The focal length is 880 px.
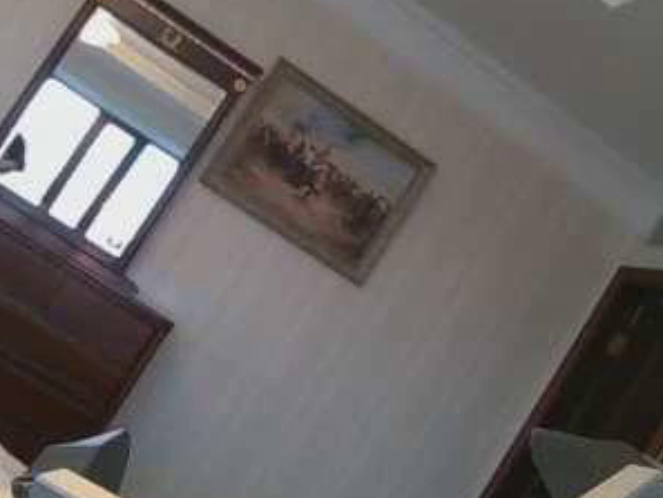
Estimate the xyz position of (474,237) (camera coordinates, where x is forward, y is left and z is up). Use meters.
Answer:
(3.748, -0.597, 0.048)

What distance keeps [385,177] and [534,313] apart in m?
0.884

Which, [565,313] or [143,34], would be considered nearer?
[143,34]

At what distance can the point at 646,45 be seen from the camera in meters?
2.933

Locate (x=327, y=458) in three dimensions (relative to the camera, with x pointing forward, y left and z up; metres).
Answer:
(3.622, 0.021, -0.860)

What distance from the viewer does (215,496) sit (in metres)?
3.515

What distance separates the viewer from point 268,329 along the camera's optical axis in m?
3.550

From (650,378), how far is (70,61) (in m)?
2.636

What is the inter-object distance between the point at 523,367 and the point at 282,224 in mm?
1215

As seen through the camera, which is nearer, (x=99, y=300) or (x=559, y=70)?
(x=99, y=300)

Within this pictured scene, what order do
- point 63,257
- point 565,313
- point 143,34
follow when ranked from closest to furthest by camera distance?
point 63,257, point 143,34, point 565,313

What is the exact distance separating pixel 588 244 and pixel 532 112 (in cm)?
62.6

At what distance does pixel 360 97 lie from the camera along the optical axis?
11.831 feet

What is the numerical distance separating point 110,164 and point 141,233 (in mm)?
292

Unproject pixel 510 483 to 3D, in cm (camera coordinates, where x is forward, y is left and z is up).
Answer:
(366.7, -73.1, -96.4)

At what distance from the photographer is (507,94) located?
3727mm

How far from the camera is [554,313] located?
12.618 feet

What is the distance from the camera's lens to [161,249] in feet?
11.279

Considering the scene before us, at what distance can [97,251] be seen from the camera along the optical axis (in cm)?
335.3

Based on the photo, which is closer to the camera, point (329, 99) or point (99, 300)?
point (99, 300)

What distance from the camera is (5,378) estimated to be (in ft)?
9.454

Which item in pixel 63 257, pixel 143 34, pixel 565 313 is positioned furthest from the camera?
pixel 565 313

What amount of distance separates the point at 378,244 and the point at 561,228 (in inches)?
32.34
